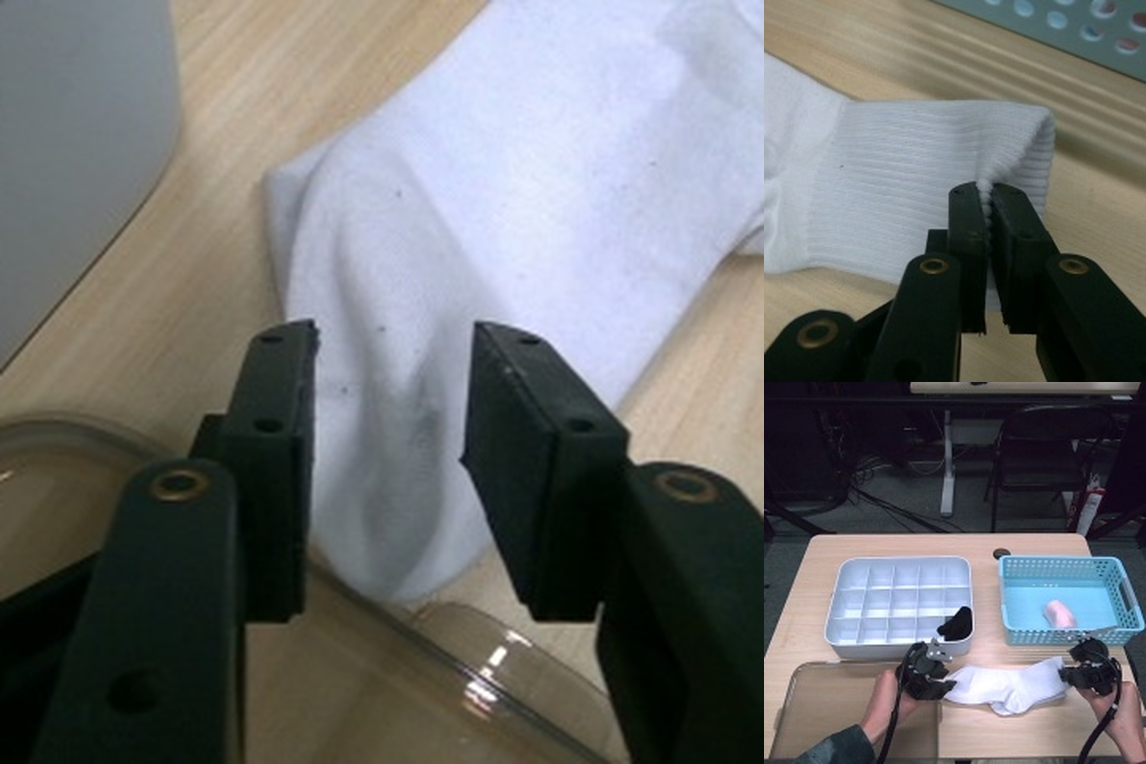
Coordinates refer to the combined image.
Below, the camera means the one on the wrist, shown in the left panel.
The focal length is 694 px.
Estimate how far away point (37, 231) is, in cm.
12.1
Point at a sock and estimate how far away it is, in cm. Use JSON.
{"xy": [596, 192], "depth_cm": 15.2}
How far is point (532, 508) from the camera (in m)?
0.078
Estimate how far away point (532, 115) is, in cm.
15.6
